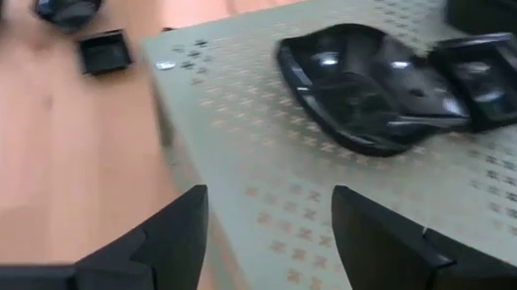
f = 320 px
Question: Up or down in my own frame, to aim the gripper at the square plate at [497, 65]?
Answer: Go up.

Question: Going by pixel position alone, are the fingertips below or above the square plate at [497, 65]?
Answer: In the image, the fingertips are below the square plate at [497, 65].

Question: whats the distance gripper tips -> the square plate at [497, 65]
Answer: The square plate at [497, 65] is 21.9 cm away.

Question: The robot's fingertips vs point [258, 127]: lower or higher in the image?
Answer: In the image, the robot's fingertips appear lower than point [258, 127].

